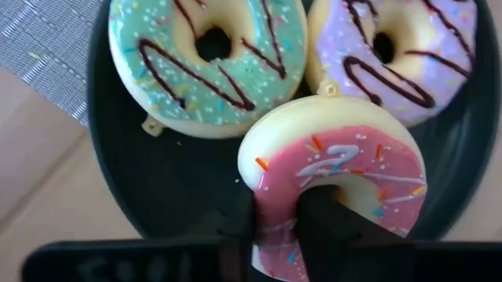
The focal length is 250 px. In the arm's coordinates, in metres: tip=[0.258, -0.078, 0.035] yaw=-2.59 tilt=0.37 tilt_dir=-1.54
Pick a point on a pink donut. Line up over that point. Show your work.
Pink donut: at (337, 172)
Going straight down, the gripper lands at: (259, 175)
Gap right in the picture ≈ 0.014 m
Gap up in the picture ≈ 0.010 m
Picture right, in the arm's axes = (cos(yaw), sin(yaw)) = (cos(-2.59), sin(-2.59)) = (-0.852, -0.524)
Picture up, in the arm's axes = (-sin(yaw), cos(yaw)) = (0.524, -0.852)
Move = gap right × picture right + gap up × picture up = 0.014 × (-0.852, -0.524) + 0.010 × (0.524, -0.852) = (-0.007, -0.016) m
New position = tip + move = (0.258, -0.078) + (-0.007, -0.016) = (0.251, -0.094) m
Length of the move = √((-0.007)² + (-0.016)²) = 0.017 m
Lined up to begin with (within 0.02 m)? 0.017 < 0.02, so yes
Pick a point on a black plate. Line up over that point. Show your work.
Black plate: at (125, 149)
Going straight down, the gripper lands at: (259, 175)
Gap right in the picture ≈ -0.064 m
Gap up in the picture ≈ 0.017 m
Picture right, in the arm's axes = (cos(yaw), sin(yaw)) = (cos(-2.59), sin(-2.59)) = (-0.852, -0.524)
Picture up, in the arm's axes = (-sin(yaw), cos(yaw)) = (0.524, -0.852)
Move = gap right × picture right + gap up × picture up = -0.064 × (-0.852, -0.524) + 0.017 × (0.524, -0.852) = (0.063, 0.019) m
New position = tip + move = (0.258, -0.078) + (0.063, 0.019) = (0.321, -0.059) m
Length of the move = √(0.063² + 0.019²) = 0.066 m
Lined up to begin with (within 0.02 m)? 0.066 ≥ 0.02, so no
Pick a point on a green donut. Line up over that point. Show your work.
Green donut: at (209, 63)
Going straight down, the gripper lands at: (259, 175)
Gap right in the picture ≈ -0.028 m
Gap up in the picture ≈ 0.052 m
Picture right, in the arm's axes = (cos(yaw), sin(yaw)) = (cos(-2.59), sin(-2.59)) = (-0.852, -0.524)
Picture up, in the arm's axes = (-sin(yaw), cos(yaw)) = (0.524, -0.852)
Move = gap right × picture right + gap up × picture up = -0.028 × (-0.852, -0.524) + 0.052 × (0.524, -0.852) = (0.051, -0.030) m
New position = tip + move = (0.258, -0.078) + (0.051, -0.030) = (0.309, -0.108) m
Length of the move = √(0.051² + (-0.030)²) = 0.059 m
Lined up to begin with (within 0.02 m)? 0.059 ≥ 0.02, so no
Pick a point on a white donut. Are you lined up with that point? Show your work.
White donut: at (396, 51)
Going straight down, the gripper lands at: (259, 175)
Gap right in the picture ≈ 0.063 m
Gap up in the picture ≈ 0.064 m
Picture right, in the arm's axes = (cos(yaw), sin(yaw)) = (cos(-2.59), sin(-2.59)) = (-0.852, -0.524)
Picture up, in the arm's axes = (-sin(yaw), cos(yaw)) = (0.524, -0.852)
Move = gap right × picture right + gap up × picture up = 0.063 × (-0.852, -0.524) + 0.064 × (0.524, -0.852) = (-0.020, -0.088) m
New position = tip + move = (0.258, -0.078) + (-0.020, -0.088) = (0.238, -0.166) m
Length of the move = √((-0.020)² + (-0.088)²) = 0.090 m
Lined up (within 0.02 m)? 0.090 ≥ 0.02, so no
